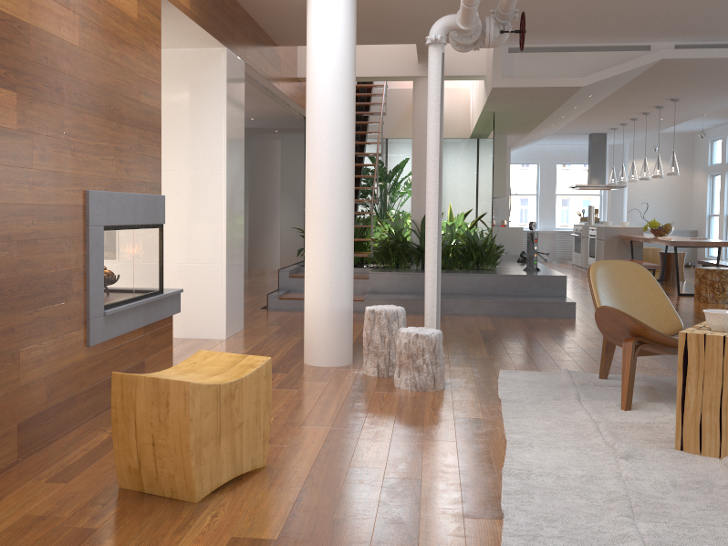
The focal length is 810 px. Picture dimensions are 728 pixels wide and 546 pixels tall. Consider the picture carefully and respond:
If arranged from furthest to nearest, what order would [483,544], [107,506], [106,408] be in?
[106,408], [107,506], [483,544]

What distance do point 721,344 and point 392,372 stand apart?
2.08 meters

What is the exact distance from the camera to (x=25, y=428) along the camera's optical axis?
320 centimetres

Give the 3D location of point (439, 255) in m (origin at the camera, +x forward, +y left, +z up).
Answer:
(5.43, -0.50, 0.12)

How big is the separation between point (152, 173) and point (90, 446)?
1766 mm

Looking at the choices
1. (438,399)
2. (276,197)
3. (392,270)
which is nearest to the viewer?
(438,399)

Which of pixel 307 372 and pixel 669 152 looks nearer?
pixel 307 372

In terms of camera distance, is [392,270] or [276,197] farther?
[276,197]

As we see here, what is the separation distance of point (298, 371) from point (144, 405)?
93.5 inches

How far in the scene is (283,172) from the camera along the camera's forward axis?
13.8 m

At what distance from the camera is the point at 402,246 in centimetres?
934

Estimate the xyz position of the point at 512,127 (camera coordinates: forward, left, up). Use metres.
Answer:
(11.75, -2.14, 2.10)

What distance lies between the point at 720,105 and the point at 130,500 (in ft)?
34.9

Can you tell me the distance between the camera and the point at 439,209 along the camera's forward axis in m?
5.42

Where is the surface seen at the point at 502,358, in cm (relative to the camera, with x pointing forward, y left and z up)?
(572, -97, -60)

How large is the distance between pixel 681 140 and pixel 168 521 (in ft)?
54.0

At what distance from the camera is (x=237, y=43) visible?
651 cm

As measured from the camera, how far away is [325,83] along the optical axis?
5162 mm

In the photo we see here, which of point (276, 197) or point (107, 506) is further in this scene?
point (276, 197)

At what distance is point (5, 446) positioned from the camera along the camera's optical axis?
120 inches

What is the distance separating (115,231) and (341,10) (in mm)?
2130

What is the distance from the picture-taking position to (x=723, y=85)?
9.52 meters

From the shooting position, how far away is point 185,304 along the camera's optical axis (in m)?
6.37
